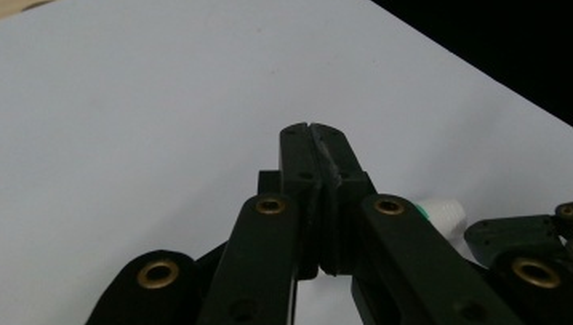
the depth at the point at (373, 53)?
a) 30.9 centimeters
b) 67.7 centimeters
a

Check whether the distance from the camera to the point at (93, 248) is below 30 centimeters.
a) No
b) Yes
b

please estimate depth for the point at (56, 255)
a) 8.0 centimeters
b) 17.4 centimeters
b

